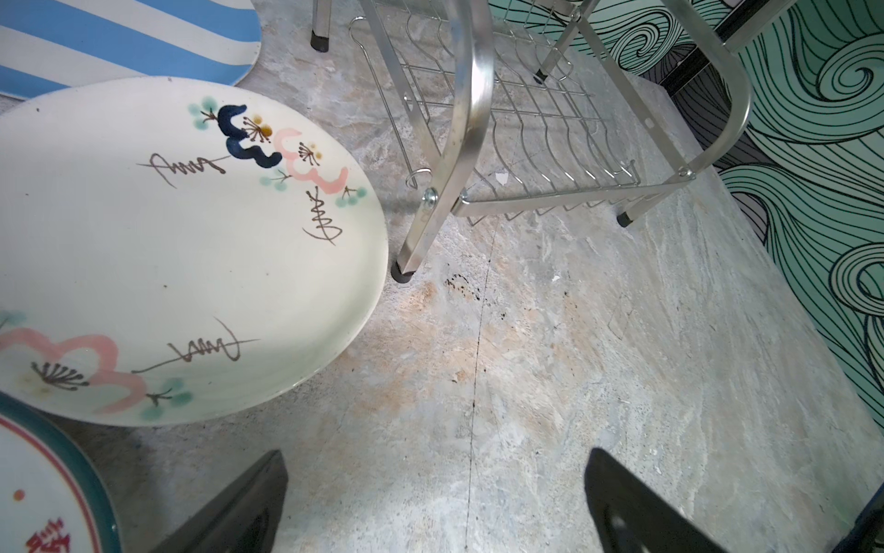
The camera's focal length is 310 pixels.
**Before grasping the striped plate near [69, 43], does the gripper need to go left? Reply YES or NO.**
YES

**Before grasping the cream painted plate near [194, 231], does the gripper need to go left? Reply YES or NO.**
YES

**To point directly at the striped plate near [69, 43], which way does the arm need to shift in the wrist camera view, upward or downward?**
up

**What's the forward offset of the cream painted plate near [194, 231] from the fingertips along the tool axis? Measure in m.**
~0.114 m

**Still short of the striped plate near [69, 43] after the jaws advance 0.41 m straight ahead? Reply YES or NO.**
NO

